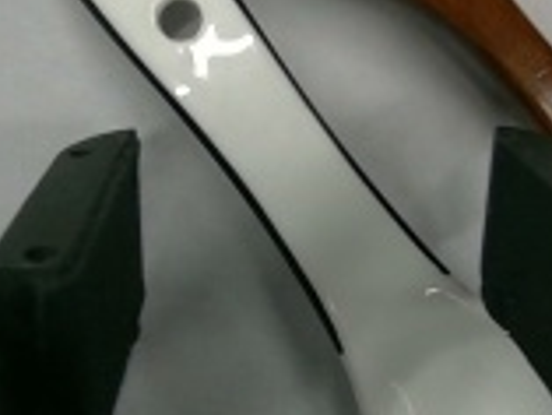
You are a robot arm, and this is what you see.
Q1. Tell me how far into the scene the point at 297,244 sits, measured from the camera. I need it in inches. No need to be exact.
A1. The camera is 4 inches from the point at 297,244.

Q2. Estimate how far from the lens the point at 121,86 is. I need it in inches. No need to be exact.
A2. It's about 4 inches away.

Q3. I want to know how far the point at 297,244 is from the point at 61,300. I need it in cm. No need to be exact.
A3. Around 4 centimeters, point to point.

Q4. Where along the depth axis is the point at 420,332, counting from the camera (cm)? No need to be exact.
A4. I'd say 11 centimeters.

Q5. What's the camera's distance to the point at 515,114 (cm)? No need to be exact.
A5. The depth is 12 centimeters.

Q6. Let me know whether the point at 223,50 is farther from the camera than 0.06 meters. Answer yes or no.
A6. Yes

